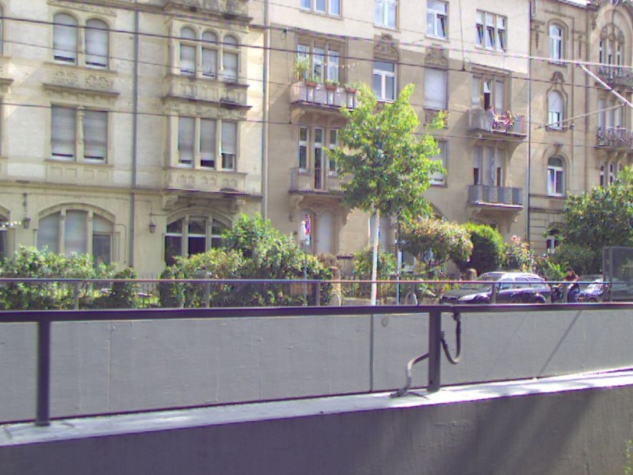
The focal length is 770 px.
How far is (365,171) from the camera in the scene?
939 inches

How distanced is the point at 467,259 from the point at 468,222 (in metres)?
1.68

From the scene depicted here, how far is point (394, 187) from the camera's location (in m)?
23.6

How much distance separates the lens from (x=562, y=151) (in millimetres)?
43499

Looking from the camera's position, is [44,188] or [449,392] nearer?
[449,392]

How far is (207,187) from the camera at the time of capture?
31075 mm

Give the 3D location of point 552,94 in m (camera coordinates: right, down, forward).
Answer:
(13.32, -7.72, 43.58)

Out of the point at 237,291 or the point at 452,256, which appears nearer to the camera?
the point at 237,291

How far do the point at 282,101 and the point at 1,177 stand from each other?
12.3m

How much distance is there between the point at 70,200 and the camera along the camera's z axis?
29.4 m

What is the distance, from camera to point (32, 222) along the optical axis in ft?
93.8

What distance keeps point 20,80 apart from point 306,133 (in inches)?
486

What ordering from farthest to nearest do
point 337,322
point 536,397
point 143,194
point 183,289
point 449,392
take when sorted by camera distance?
point 143,194 → point 183,289 → point 536,397 → point 449,392 → point 337,322

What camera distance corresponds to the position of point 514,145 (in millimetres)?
41622

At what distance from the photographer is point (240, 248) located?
30433 millimetres

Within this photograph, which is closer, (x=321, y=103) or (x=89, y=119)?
(x=89, y=119)

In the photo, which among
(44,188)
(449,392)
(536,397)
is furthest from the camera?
(44,188)

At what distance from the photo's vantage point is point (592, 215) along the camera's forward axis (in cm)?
3699

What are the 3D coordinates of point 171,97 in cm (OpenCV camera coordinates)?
(-575, -531, 3049)

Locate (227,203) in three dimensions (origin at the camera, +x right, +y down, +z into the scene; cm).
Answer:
(-377, -138, 3240)

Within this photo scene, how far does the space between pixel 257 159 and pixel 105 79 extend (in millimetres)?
7081

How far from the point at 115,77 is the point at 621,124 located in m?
30.6

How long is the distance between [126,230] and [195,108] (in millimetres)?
5439
